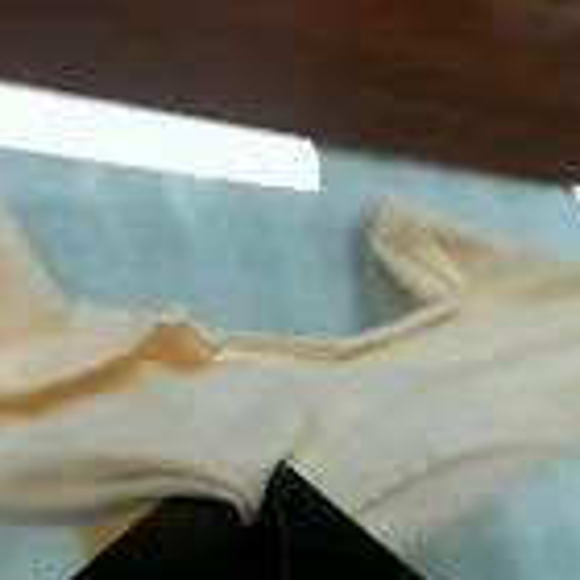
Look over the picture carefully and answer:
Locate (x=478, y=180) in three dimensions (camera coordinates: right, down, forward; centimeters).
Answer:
(16.0, -9.3, 85.7)

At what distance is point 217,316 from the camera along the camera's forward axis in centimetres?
64.5

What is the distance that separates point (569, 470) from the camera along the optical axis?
795mm

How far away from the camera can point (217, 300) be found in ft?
2.135

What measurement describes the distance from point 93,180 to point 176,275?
79 millimetres

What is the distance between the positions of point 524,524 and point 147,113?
0.408 metres

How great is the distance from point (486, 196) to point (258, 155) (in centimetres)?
23.1

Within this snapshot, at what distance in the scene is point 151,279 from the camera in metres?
0.627

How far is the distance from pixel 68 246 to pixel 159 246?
65 millimetres

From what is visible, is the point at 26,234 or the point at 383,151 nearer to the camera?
the point at 26,234

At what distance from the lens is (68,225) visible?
0.604 meters

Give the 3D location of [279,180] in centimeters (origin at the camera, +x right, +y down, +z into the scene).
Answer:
(-0.8, -7.9, 72.5)

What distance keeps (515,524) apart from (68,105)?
1.441ft

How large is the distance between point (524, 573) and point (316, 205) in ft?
1.021

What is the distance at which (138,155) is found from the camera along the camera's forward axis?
65.9cm

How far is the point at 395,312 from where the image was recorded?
29.10 inches

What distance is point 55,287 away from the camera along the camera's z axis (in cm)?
58.4

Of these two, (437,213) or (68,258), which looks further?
(437,213)

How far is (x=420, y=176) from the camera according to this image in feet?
2.658

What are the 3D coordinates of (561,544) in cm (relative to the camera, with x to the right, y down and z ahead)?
(20.7, 19.5, 75.7)
